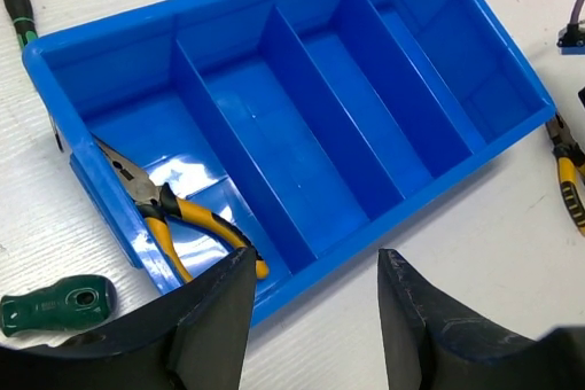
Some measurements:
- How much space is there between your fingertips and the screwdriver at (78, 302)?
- 189 mm
